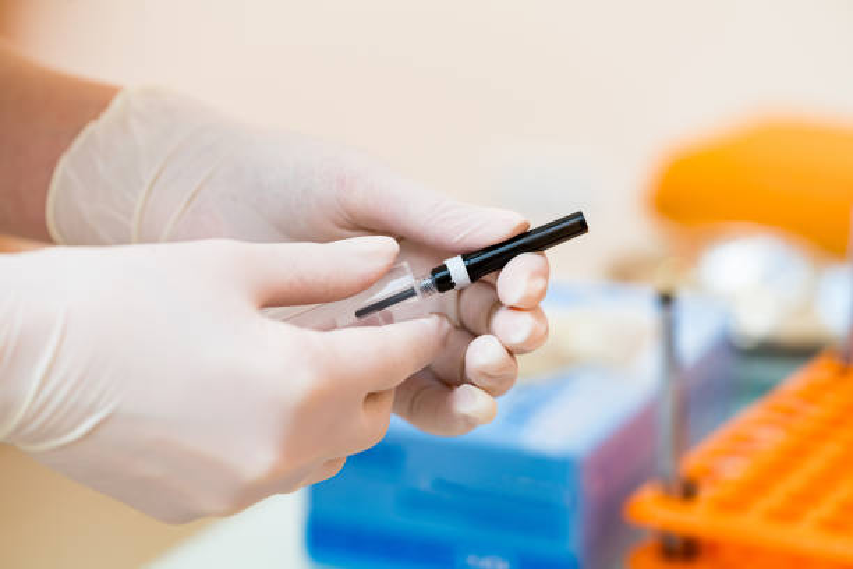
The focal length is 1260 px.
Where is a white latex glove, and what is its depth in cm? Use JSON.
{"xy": [303, 200], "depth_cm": 43.0}
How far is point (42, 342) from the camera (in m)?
0.328
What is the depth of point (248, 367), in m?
0.326
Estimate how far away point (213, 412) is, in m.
0.327
